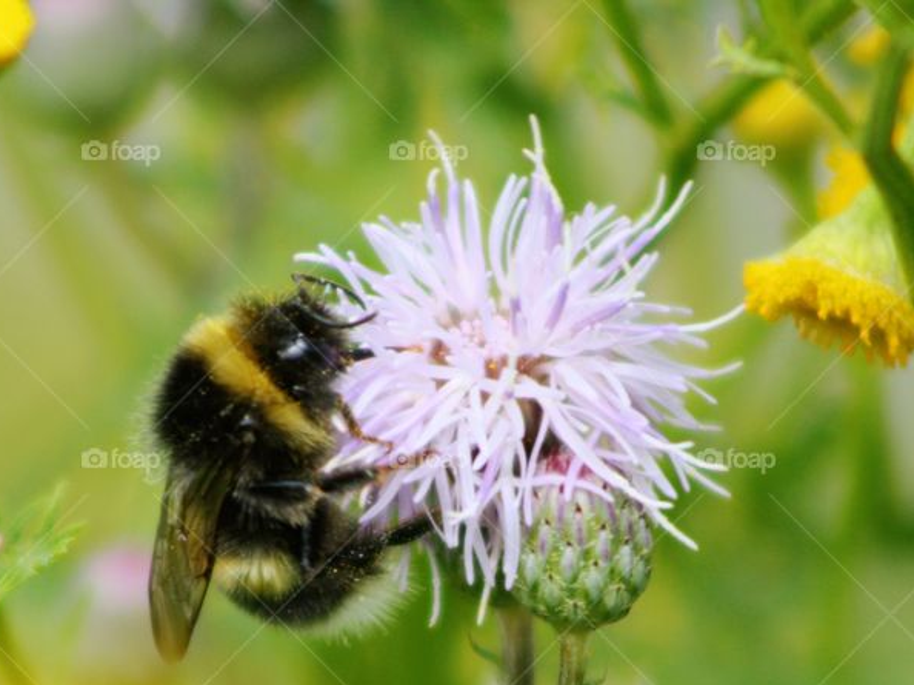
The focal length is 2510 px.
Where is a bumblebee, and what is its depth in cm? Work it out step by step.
Pixel: (262, 473)
Opposite edges: (259, 614), (268, 300)
Span in pixels = √((268 - 259)² + (614 - 300)²) = 314 px
Physical span ≈ 1.6 cm
Depth = focal length × physical span / span in pixels = 2510 × 1.6 / 314 = 12.8 cm
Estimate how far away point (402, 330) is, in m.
0.125
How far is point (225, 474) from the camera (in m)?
0.128
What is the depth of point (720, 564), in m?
0.163
